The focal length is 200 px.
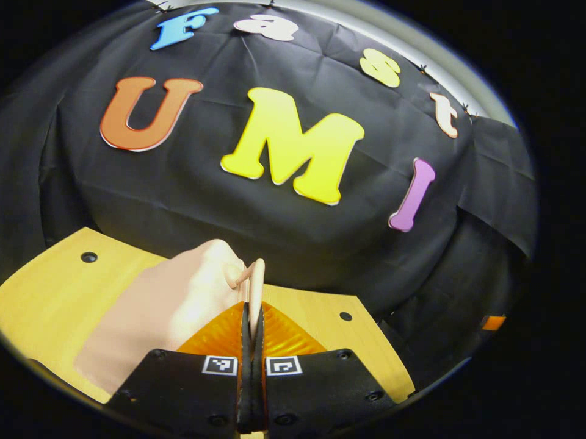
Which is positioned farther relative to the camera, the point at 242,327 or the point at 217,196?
the point at 217,196

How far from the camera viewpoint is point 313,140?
454 mm

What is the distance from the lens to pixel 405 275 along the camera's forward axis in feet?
2.368

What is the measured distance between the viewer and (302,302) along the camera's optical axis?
22.35 inches

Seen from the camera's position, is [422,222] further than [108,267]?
Yes

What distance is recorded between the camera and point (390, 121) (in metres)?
0.480

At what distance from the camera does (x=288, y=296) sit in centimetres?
57.0

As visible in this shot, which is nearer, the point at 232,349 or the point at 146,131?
the point at 232,349

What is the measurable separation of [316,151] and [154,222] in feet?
1.611

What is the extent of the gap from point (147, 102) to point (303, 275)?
0.767 m

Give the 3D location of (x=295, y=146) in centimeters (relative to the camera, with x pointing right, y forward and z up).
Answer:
(1.1, 45.0, 20.4)

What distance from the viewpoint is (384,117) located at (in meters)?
0.472

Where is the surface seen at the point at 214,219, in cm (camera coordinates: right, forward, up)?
(-20.2, 47.1, -0.1)

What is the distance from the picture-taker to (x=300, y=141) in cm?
44.8

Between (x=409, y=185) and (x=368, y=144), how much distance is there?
0.703 feet

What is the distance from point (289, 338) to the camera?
0.268 ft

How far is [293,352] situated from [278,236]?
1.506 ft

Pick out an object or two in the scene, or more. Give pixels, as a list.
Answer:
- thin loop handle [256, 280]
